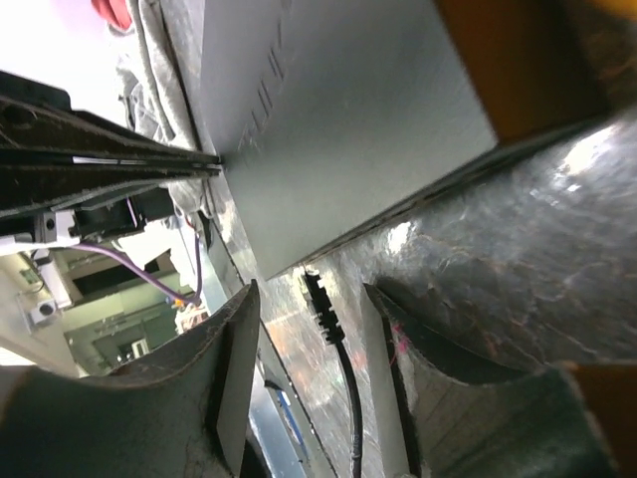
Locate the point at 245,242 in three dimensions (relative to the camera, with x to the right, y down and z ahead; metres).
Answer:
(-0.060, 0.002, 0.331)

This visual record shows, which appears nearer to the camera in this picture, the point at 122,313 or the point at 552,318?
the point at 552,318

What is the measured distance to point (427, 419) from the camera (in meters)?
0.06

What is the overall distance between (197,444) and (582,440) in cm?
6.1

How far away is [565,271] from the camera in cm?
7.5

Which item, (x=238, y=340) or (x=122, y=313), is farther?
(x=122, y=313)

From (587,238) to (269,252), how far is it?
0.12 meters

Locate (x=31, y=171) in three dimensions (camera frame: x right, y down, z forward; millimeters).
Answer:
(-108, -26, 146)

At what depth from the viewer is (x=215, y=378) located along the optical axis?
82mm

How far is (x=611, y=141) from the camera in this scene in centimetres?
6.1

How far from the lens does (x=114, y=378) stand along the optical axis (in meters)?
0.06

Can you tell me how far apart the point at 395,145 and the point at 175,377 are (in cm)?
5.6

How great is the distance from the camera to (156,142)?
198 mm

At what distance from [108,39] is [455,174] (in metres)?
0.55

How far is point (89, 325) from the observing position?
5100mm

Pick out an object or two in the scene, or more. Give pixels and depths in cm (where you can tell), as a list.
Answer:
- thin black cable (354,400)
- black plug (318,300): 16.9 cm

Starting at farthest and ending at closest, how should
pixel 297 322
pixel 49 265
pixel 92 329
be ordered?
pixel 92 329 → pixel 49 265 → pixel 297 322

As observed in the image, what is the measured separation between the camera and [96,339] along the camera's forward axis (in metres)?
5.08
